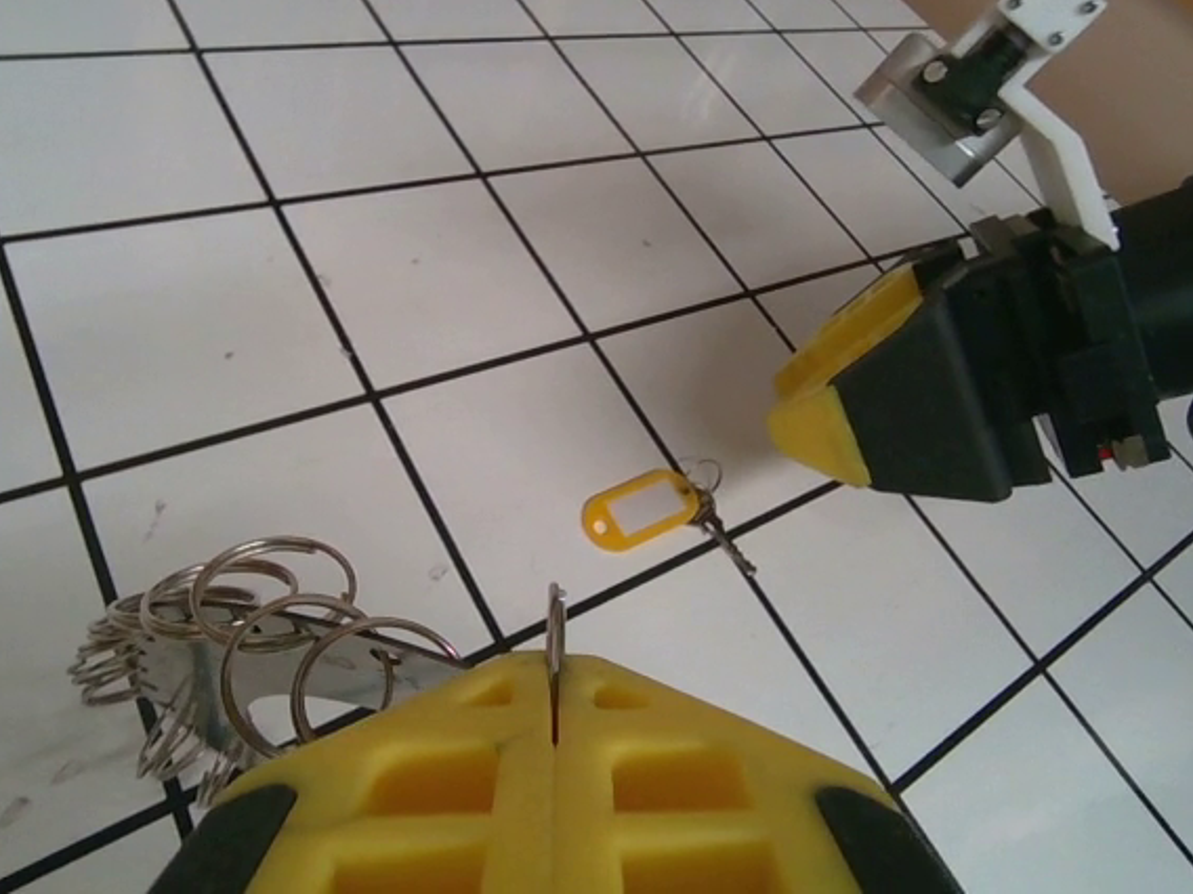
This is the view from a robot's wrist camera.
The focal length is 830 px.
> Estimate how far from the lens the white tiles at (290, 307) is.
That's 0.312 meters.
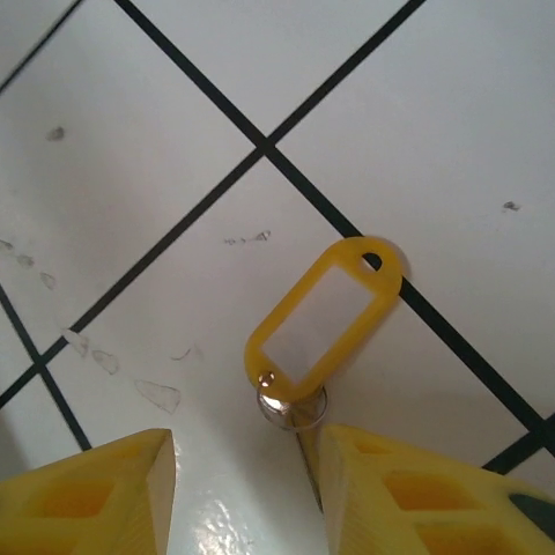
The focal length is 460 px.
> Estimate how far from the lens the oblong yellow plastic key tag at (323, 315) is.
That's 0.120 meters.
